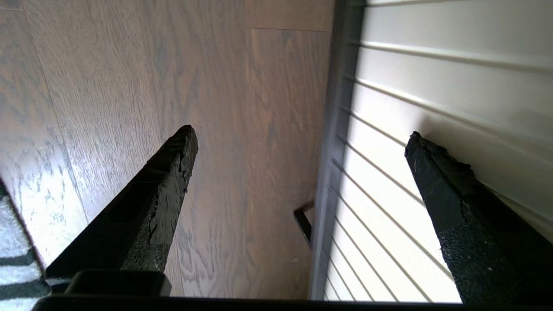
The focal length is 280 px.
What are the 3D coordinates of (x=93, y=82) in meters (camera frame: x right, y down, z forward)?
(-0.252, -0.099, 0.380)

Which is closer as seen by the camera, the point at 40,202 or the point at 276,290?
the point at 40,202

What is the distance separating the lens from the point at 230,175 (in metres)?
0.491

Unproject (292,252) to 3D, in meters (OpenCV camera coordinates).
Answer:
(0.033, 0.213, 0.600)

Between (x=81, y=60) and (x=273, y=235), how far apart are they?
0.433 m

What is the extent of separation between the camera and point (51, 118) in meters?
0.382

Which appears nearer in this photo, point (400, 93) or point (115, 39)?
point (400, 93)

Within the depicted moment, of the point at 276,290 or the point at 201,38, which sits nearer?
the point at 201,38

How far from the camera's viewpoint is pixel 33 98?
0.368m

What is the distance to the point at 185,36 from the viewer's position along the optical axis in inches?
15.31

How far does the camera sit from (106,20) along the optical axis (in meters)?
0.358

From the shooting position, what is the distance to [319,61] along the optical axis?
1.474 feet

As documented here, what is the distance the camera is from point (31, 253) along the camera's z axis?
0.446 meters

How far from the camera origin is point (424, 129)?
0.425 feet

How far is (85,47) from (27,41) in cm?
6.1

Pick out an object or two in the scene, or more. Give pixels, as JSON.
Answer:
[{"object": "dark handle strip", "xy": [332, 142]}]

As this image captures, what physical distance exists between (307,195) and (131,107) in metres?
0.342

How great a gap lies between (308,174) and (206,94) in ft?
0.769
